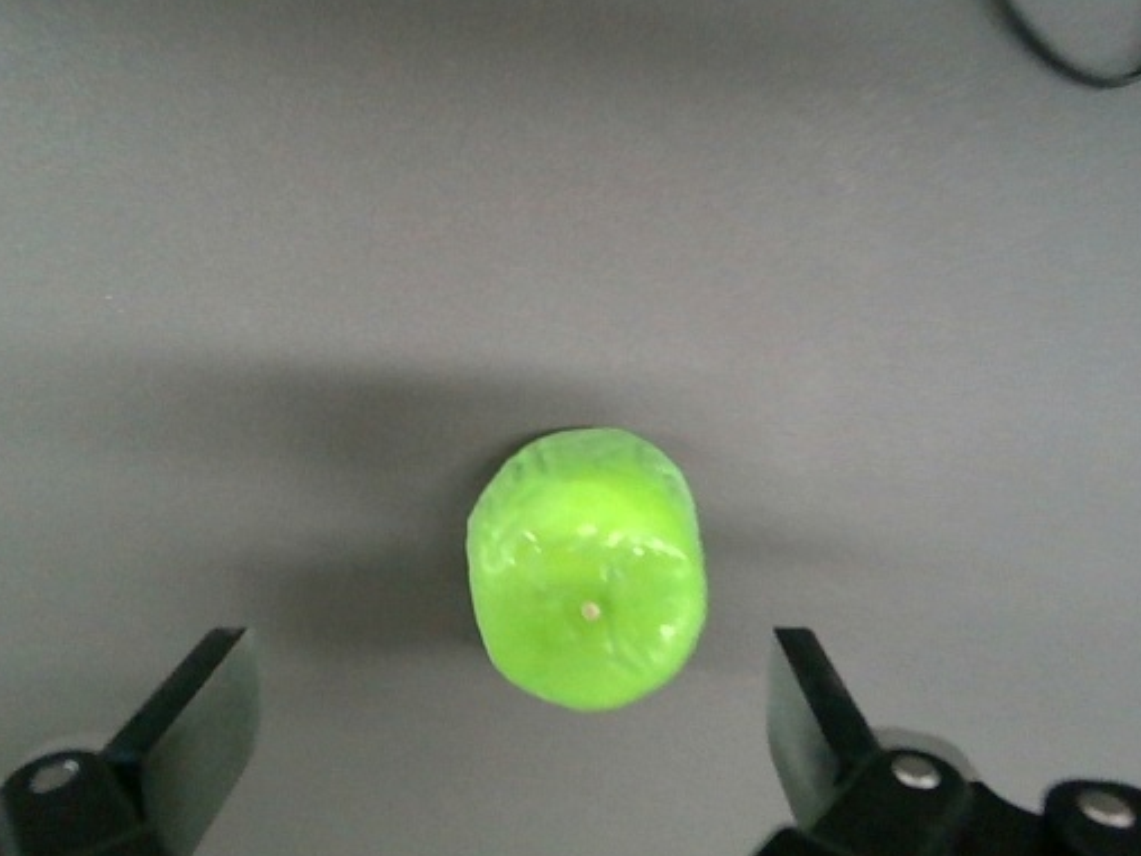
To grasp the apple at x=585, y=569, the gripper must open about 6 centimetres.
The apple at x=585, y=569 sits 21 centimetres from the camera.
